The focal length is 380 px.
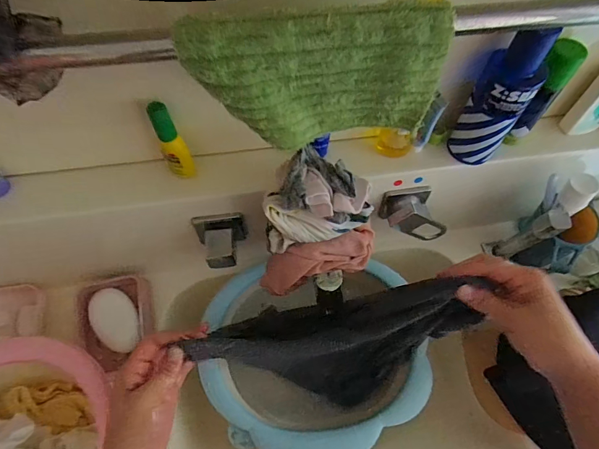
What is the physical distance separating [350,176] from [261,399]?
36.5cm

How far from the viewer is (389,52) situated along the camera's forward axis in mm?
251

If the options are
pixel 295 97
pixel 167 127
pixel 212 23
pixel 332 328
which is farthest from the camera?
pixel 332 328

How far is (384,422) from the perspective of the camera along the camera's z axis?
50.5 centimetres

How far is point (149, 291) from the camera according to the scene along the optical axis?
546mm

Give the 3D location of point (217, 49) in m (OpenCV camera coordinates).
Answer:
(-0.050, -0.108, 0.231)

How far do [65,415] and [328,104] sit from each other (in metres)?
0.45

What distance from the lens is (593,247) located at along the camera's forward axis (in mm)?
505

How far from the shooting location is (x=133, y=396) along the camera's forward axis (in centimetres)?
33.8

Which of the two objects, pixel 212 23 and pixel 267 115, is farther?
pixel 267 115

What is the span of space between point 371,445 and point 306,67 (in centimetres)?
47.3

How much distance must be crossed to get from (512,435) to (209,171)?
560 mm

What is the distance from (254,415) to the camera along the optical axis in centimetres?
50.6

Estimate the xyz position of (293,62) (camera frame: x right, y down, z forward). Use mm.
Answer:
(-3, -106, 244)

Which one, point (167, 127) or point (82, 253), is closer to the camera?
point (167, 127)

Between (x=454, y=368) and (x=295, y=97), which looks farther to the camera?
(x=454, y=368)

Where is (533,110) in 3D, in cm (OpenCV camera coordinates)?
(26.6, -13.0, 41.5)

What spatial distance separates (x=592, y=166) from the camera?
0.59 m

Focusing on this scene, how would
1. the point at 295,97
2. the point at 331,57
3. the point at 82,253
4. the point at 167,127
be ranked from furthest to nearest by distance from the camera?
the point at 82,253 > the point at 167,127 > the point at 295,97 > the point at 331,57

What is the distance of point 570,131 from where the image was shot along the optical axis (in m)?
0.46

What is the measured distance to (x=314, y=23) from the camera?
231 millimetres

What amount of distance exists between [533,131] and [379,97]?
0.32 m

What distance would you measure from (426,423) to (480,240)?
29.4cm
